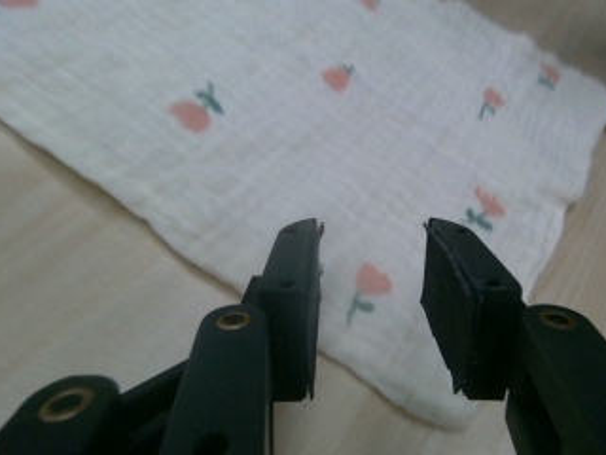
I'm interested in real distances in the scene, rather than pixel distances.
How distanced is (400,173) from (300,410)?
4.76 inches

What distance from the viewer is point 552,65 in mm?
307

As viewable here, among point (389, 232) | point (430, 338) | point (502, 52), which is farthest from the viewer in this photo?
point (502, 52)

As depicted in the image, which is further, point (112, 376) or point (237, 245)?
point (237, 245)

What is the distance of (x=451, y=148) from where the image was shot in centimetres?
22.2

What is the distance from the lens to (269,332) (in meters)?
0.075

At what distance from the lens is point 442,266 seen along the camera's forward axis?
87mm

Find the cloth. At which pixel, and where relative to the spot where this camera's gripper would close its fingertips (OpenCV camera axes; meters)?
(311, 122), offset (-0.013, -0.060, 0.094)

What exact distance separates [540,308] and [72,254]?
0.142 m

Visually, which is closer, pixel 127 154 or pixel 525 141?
pixel 127 154

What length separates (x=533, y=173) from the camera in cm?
22.7

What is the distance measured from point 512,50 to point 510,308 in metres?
0.306

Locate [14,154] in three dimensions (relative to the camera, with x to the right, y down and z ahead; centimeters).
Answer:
(-10.7, -2.7, 16.0)

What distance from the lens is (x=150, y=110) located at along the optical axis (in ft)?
0.611

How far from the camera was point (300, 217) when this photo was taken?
0.572 feet

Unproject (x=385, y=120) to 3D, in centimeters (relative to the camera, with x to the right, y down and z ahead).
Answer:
(4.5, -5.8, 22.1)

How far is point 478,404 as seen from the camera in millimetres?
147

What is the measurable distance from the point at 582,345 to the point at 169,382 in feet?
0.215
